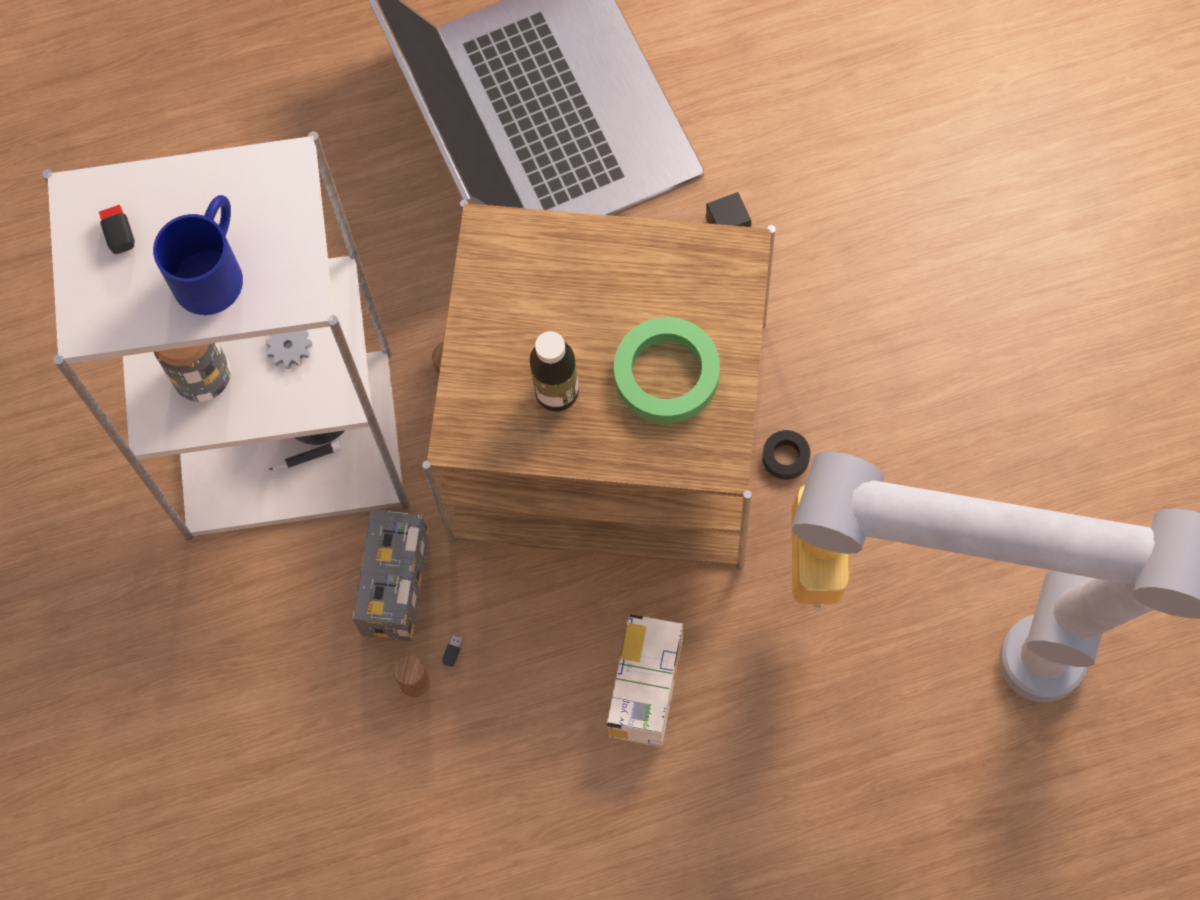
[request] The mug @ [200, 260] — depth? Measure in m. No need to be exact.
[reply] 2.0
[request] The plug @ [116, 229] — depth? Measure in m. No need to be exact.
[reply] 2.0
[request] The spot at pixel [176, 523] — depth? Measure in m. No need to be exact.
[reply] 2.5
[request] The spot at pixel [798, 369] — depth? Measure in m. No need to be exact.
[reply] 2.6
